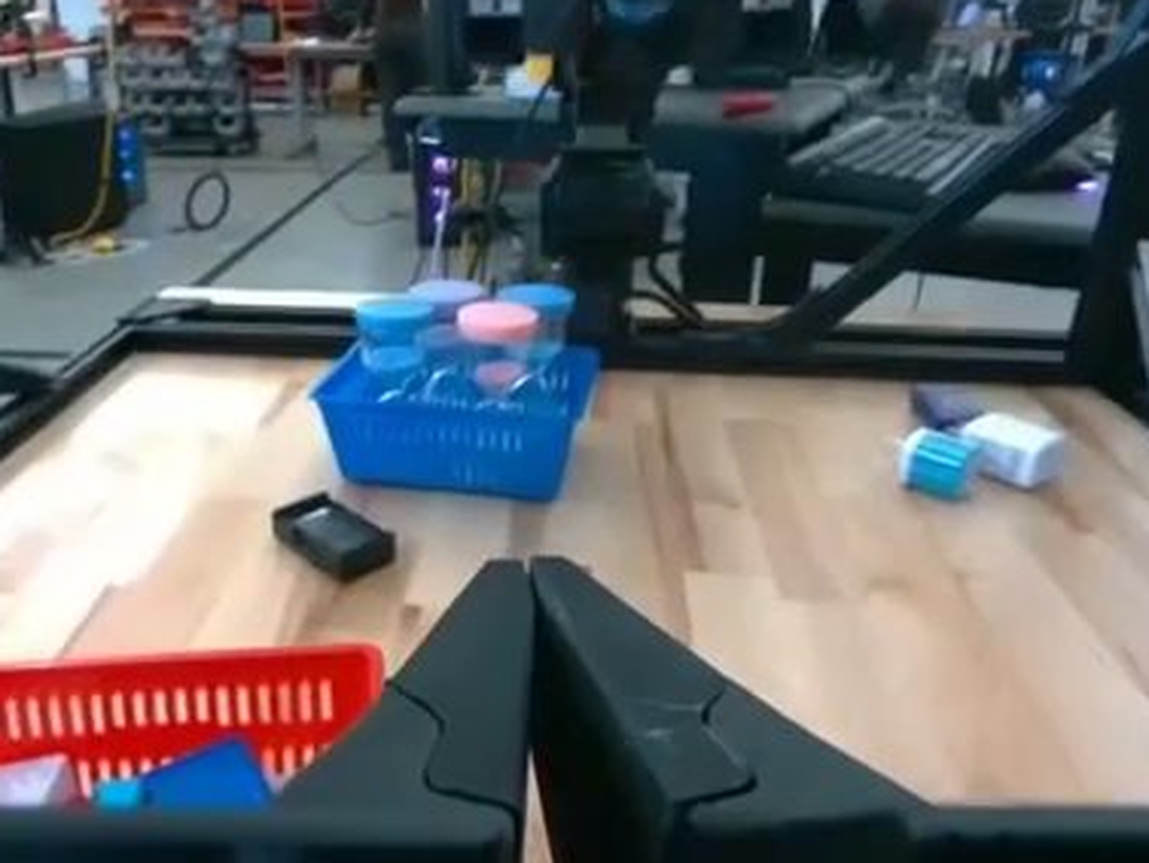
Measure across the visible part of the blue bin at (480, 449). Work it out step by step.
Actual span: about 14.0 cm
Edge pixels: (324, 423), (577, 423)
Span in pixels = 577 - 324 = 253 px
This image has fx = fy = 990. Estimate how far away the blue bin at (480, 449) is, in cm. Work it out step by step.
Depth = focal length * actual span / span in pixels = 990 * 14.0 / 253 = 54.8 cm
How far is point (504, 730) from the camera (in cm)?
6.7
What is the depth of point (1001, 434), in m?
0.569
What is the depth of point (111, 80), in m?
4.981
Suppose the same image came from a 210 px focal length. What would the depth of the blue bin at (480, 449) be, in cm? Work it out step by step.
Depth = focal length * actual span / span in pixels = 210 * 14.0 / 253 = 11.6 cm
